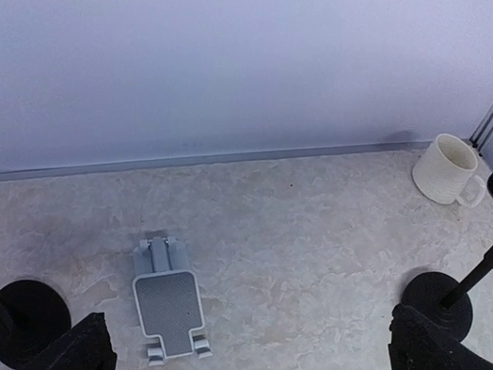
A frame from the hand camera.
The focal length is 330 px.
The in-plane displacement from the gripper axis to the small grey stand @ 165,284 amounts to 8.1 cm left and 15.2 cm down.
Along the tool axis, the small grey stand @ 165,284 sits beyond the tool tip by 16.5 cm.
